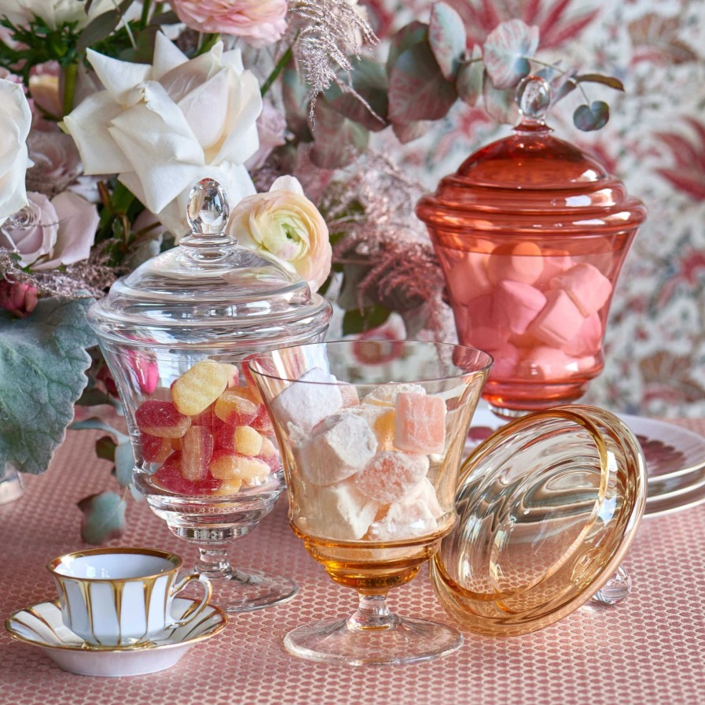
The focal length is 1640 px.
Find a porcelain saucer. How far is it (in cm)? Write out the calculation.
Position in the image: (113, 658)
Edges: (16, 638), (222, 630)
Span in pixels = √((222 − 16)² + (638 − 630)²) = 206 px
Actual span ≈ 10.2 cm
Depth = focal length × actual span / span in pixels = 1640 × 10.2 / 206 = 81.2 cm
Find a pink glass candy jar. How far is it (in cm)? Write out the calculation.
Position in the image: (532, 258)
Edges: (527, 79), (537, 407)
Span in pixels = √((537 − 527)² + (407 − 79)²) = 328 px
Actual span ≈ 21.3 cm
Depth = focal length × actual span / span in pixels = 1640 × 21.3 / 328 = 106.5 cm
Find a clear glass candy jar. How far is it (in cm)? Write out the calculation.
Position in the image: (204, 384)
Edges: (195, 189), (220, 604)
Span in pixels = √((220 − 195)² + (604 − 189)²) = 416 px
Actual span ≈ 22.1 cm
Depth = focal length × actual span / span in pixels = 1640 × 22.1 / 416 = 87.1 cm
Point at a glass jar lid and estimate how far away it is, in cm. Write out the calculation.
Position in the image: (209, 292)
Edges: (110, 289), (327, 301)
Span in pixels = √((327 − 110)² + (301 − 289)²) = 217 px
Actual span ≈ 11.6 cm
Depth = focal length × actual span / span in pixels = 1640 × 11.6 / 217 = 87.7 cm
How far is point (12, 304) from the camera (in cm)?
95.8
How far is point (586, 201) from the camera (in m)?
1.042
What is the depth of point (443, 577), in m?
0.861
